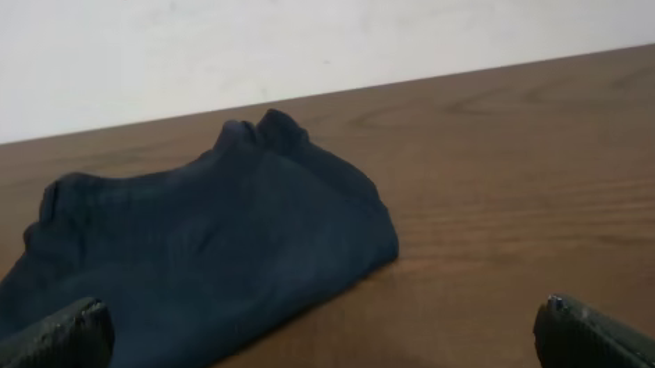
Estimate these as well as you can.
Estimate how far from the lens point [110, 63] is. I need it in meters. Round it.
0.58 m

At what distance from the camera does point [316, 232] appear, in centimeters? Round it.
30 cm

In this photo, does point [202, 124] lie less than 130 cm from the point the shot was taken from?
Yep

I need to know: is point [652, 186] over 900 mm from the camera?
Nope

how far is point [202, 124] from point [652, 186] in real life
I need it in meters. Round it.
0.49 m

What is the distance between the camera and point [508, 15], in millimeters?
570 mm

